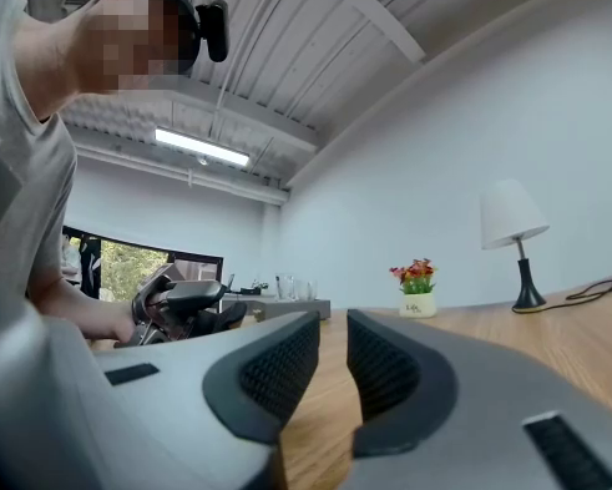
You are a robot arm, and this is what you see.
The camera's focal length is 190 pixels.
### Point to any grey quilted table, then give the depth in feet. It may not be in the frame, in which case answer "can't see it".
can't see it

### depth of the cups at pixel (x=288, y=288)
In feet, please. It may not be in the frame, in which case answer "can't see it".
2.1 ft

